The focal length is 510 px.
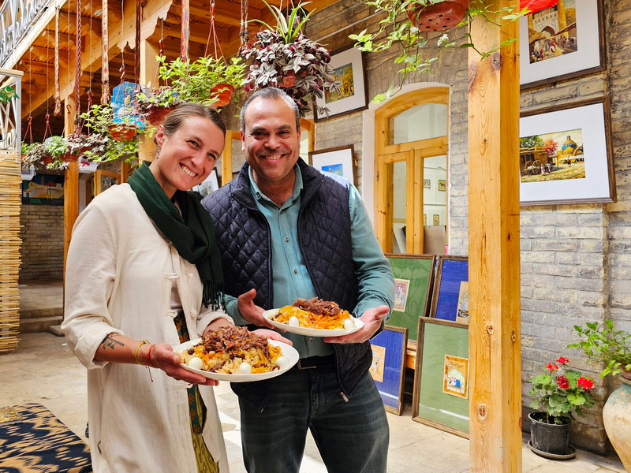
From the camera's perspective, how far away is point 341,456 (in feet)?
6.05

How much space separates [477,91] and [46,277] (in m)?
16.1

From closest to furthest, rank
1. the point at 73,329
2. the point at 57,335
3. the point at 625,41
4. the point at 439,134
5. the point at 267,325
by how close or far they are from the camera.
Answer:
the point at 73,329
the point at 267,325
the point at 625,41
the point at 439,134
the point at 57,335

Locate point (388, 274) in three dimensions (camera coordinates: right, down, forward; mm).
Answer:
(275, 144, 1915)

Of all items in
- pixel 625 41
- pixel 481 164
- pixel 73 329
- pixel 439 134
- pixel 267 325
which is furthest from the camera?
pixel 439 134

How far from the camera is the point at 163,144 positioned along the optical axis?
5.35 ft

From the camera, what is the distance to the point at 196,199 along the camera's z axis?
5.71ft

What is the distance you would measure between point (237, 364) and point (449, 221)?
357 centimetres

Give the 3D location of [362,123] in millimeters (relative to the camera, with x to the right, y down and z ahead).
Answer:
(499, -1205, 5403)

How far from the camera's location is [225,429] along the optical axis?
4.19m

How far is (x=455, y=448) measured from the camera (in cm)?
379

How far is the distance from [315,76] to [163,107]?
4.53 ft

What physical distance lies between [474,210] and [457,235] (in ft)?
7.98

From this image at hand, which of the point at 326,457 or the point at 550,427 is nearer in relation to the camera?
the point at 326,457

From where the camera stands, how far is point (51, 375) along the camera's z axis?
5784mm

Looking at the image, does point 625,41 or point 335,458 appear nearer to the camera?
point 335,458

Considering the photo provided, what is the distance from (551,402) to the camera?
12.1 feet

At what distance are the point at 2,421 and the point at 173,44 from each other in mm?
5046

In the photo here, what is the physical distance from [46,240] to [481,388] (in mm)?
16075

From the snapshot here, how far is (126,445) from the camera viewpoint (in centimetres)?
149

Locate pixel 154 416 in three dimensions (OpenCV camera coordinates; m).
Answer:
(-0.48, 0.54, 1.52)

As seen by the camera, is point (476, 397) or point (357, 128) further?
point (357, 128)

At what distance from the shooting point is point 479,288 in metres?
2.21
